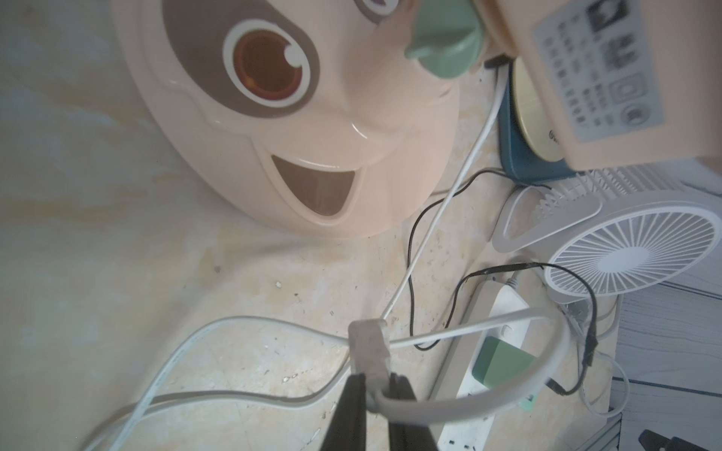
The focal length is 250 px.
Looking at this photo, what's the depth of the white plug near [369, 344], in centimeters?

9.6 centimetres or so.

Taking 6 centimetres as the threshold, is pixel [200, 150] beyond it from the camera?

yes

what depth is pixel [373, 196] at
In centimeters, please.

Roughly 16.5 centimetres.

Please verify whether the lens is less than 60 centimetres from the strip near [508, 304].

yes

Which of these two is further from the camera: pixel [64, 61], pixel [599, 320]?

Pixel [599, 320] is deeper.

Next: depth of pixel [504, 338] minus depth of pixel [126, 121]. In centimeters, please.

It's 13.8 centimetres deeper.

depth from camera for pixel [88, 239]
In centimeters, please.

The depth is 11.5 centimetres.

